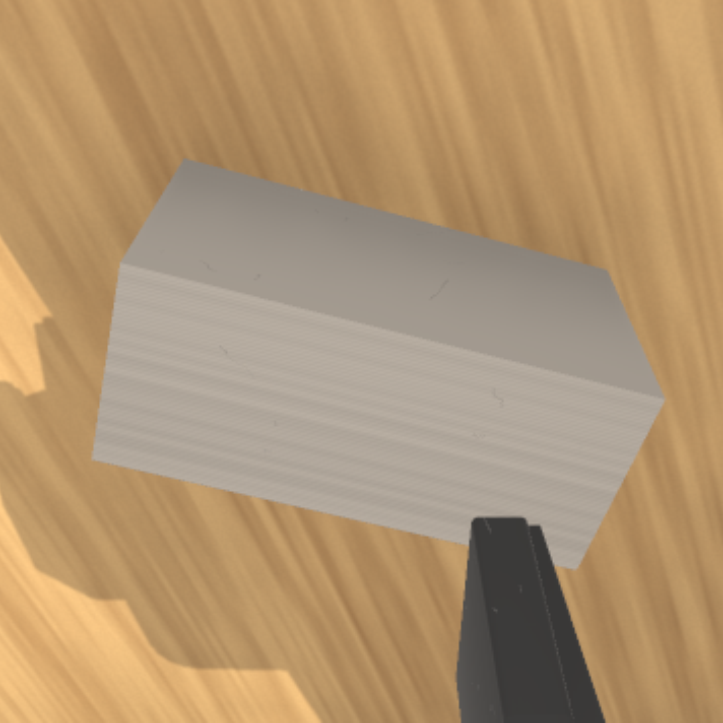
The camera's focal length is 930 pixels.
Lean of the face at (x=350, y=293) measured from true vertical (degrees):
0
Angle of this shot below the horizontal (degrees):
59
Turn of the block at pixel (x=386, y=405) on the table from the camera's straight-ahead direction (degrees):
79
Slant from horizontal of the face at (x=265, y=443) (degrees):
0
